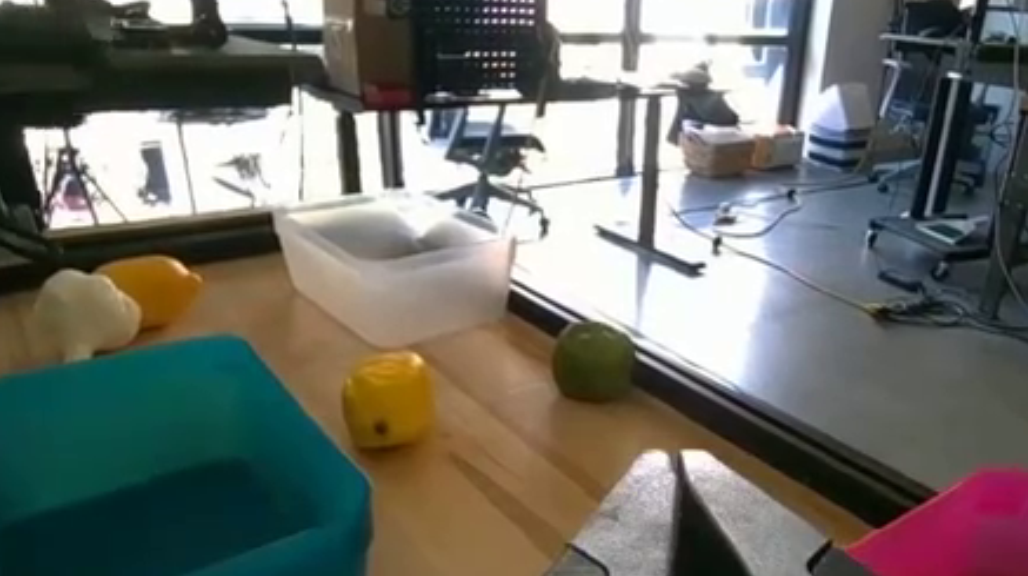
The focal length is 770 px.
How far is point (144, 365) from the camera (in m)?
0.36
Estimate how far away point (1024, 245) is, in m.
3.12
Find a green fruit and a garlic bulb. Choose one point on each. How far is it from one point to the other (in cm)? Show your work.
Green fruit: at (596, 351), depth ≈ 46.4 cm
Garlic bulb: at (85, 316), depth ≈ 48.4 cm
Difference in the image plane ≈ 32.9 cm
Depth difference = 48.4 - 46.4 = 2.0 cm
Total distance = √(difference in the image plane² + depth difference²) = √(32.9² + 2.0²) = 33.0 cm
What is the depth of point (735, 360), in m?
2.59
